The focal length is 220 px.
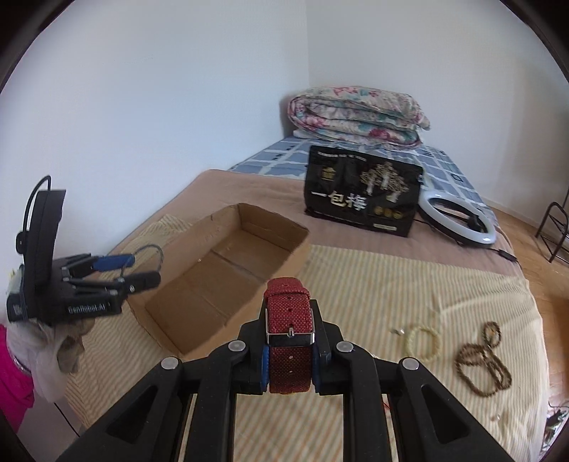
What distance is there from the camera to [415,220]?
1.483ft

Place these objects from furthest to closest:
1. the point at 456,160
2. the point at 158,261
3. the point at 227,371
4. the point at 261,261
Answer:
the point at 456,160
the point at 261,261
the point at 158,261
the point at 227,371

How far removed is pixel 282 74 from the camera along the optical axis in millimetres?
918

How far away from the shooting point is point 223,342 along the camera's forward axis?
0.215 meters

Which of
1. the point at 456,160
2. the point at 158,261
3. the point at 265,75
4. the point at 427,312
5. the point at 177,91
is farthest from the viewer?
the point at 456,160

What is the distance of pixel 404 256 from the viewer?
0.366 meters

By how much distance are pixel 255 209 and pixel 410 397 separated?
367 mm

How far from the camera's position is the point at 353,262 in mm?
357

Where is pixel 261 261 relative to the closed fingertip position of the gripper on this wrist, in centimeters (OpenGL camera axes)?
(-4.1, 1.2, -23.1)

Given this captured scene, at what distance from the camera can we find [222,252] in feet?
1.244

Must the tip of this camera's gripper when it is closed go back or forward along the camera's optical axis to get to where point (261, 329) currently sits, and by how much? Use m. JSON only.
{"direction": "back", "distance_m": 0.043}

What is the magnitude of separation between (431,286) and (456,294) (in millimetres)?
52

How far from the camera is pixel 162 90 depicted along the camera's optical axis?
0.402m

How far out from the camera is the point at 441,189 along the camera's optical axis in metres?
0.629

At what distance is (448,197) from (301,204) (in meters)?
0.458

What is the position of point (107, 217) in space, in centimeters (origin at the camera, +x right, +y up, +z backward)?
(-42.4, 7.0, -38.9)

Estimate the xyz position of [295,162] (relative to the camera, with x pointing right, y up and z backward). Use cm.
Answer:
(3.4, 31.1, -77.2)

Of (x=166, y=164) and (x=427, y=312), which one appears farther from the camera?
(x=166, y=164)

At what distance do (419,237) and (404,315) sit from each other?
0.214 metres

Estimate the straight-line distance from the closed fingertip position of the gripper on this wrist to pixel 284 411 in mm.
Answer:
155

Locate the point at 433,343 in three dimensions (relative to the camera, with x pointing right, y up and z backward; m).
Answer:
(0.203, -0.133, -0.229)

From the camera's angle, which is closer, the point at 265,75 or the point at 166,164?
the point at 166,164

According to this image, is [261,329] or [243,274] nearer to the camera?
[261,329]

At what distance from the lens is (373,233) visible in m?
0.424

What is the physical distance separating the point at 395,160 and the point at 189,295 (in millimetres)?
428

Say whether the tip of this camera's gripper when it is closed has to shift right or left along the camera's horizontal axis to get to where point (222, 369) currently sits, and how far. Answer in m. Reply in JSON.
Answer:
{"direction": "left", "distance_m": 0.022}

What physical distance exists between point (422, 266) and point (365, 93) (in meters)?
0.939
